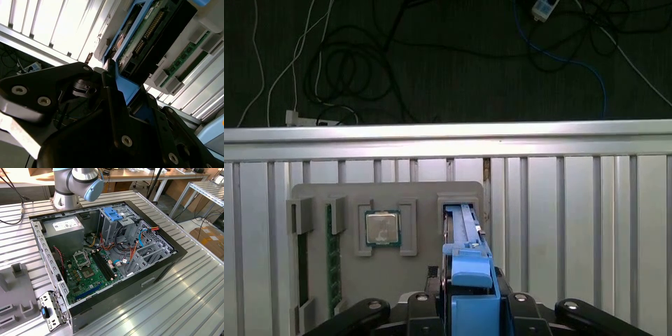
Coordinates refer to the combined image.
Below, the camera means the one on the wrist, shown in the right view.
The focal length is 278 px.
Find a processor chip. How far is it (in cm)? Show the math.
Location: (383, 229)
Endpoints: (383, 210), (383, 245)
Size in pixels = 245 - 210 = 35 px
True size ≈ 3.6 cm
Depth = focal length * true size / size in pixels = 278 * 3.6 / 35 = 28.6 cm
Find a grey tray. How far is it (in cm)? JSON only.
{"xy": [414, 280], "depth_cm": 29.6}
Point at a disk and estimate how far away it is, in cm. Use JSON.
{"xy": [466, 280], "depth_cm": 12.2}
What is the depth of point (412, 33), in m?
1.126
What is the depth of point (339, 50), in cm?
114.0
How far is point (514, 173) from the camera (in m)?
0.303
